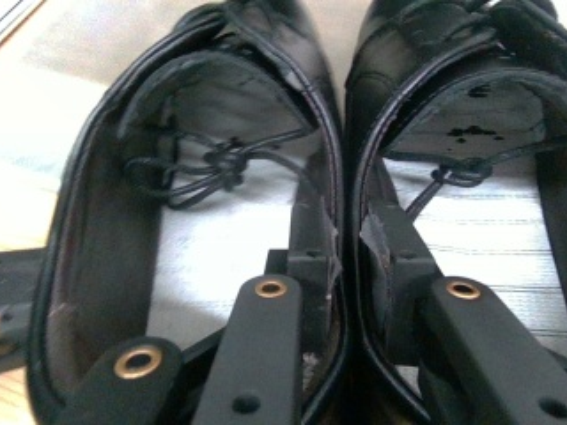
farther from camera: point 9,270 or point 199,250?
Point 199,250
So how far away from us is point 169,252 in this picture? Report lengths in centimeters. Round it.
~20 centimeters
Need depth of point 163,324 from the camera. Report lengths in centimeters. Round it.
~19 centimeters
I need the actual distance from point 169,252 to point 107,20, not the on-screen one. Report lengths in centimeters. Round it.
~21 centimeters
